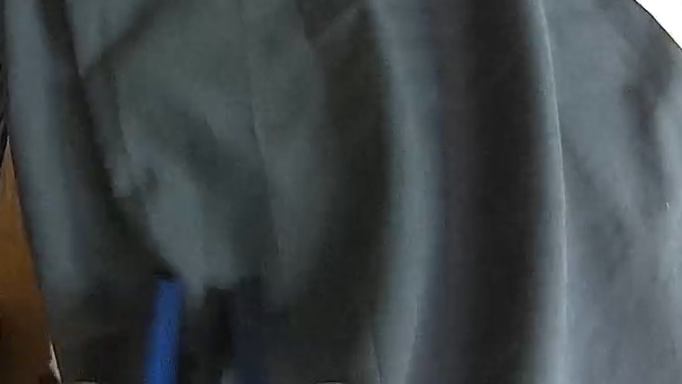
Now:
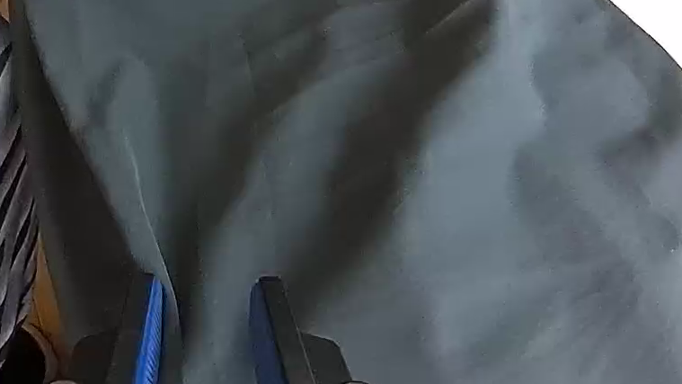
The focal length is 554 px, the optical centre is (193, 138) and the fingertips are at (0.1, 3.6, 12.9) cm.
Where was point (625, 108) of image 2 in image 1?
[615, 64]
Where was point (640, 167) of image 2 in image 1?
[630, 121]
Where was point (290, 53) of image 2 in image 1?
out of view
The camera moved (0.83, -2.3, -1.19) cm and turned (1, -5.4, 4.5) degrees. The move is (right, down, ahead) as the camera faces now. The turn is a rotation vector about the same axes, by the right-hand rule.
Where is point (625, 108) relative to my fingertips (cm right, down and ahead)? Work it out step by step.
In image 1: (615, 64)
Lens distortion: too large to triangulate
Depth ≈ 14.4 cm
Right of the camera ≈ 14.6 cm
Down from the camera ≈ -1.0 cm
From the fingertips = (right, down, depth) − fingertips = (14.6, -1.0, 14.4) − (0.1, 3.6, 12.9) = (14.5, -4.6, 1.5) cm
Between the fingers? no
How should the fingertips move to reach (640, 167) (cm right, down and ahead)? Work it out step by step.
In image 1: (630, 121)
Lens distortion: large, but it mostly cancels out here
Corrected for the turn = (630, 121) rotated by (-1, 5.4, -4.5) degrees = (719, 90)
Parallax in x = 719 − 640 = 79 px
Pixels from centre = 719 − 193 = 526 px
Depth = (focal length × move right − pixels from centre × move ahead) ÷ parallax = (554 × 0.83 − 526 × (-1.19)) ÷ 79 = (459.82 − (-625.94)) ÷ 79 = 1085.76 ÷ 79 = 13.7 cm
Right of the camera ≈ 14.6 cm
Down from the camera ≈ 1.0 cm
From the fingertips = (right, down, depth) − fingertips = (14.6, 1.0, 13.7) − (0.1, 3.6, 12.9) = (14.5, -2.6, 0.8) cm
Between the fingers? no
